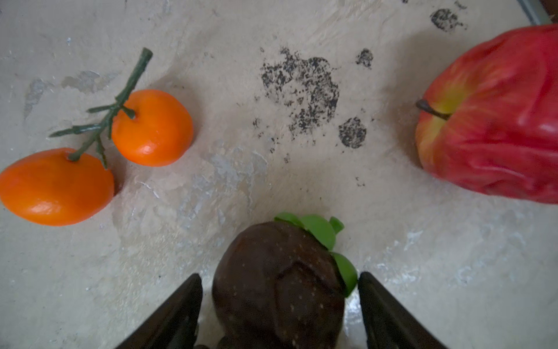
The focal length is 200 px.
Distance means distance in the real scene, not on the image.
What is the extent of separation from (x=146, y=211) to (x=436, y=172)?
6.97 inches

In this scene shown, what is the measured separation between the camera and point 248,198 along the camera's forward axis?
0.426ft

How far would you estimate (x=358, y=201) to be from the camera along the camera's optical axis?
0.127m

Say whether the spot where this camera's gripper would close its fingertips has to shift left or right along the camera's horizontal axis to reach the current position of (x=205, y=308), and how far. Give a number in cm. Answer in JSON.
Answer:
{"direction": "left", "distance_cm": 4.6}

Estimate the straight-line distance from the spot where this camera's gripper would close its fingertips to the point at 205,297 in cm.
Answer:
6.2

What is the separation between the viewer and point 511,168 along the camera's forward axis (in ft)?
0.261

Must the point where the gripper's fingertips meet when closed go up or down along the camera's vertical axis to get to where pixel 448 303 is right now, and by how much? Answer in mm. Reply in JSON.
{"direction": "down", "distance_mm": 25}

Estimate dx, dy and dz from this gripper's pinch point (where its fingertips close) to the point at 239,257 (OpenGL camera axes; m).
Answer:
(-0.015, 0.018, 0.014)

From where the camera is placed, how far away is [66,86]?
5.50 inches

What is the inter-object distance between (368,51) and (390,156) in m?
0.068

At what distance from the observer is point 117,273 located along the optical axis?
0.427ft

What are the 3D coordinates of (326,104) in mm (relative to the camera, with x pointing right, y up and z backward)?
(32, 43, -132)

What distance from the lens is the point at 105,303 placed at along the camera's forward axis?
0.424 ft

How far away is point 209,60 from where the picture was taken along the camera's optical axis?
0.137 metres

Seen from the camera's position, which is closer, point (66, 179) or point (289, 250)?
point (289, 250)

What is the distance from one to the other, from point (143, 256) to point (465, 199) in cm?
21.2

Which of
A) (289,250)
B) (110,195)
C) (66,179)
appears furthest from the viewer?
(110,195)

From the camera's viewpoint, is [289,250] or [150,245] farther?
[150,245]

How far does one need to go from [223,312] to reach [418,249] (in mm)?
120

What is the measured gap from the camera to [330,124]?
0.429ft

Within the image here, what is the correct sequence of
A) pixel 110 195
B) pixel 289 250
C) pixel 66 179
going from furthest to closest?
pixel 110 195, pixel 66 179, pixel 289 250

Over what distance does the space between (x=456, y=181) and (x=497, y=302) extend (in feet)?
0.287

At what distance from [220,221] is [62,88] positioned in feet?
0.474

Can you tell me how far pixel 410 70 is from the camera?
0.131 metres

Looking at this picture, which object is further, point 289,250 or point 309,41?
point 309,41

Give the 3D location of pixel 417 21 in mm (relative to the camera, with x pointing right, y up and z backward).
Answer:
(94, 97, -133)

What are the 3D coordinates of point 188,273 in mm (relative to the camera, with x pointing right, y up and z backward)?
(-59, -61, -128)
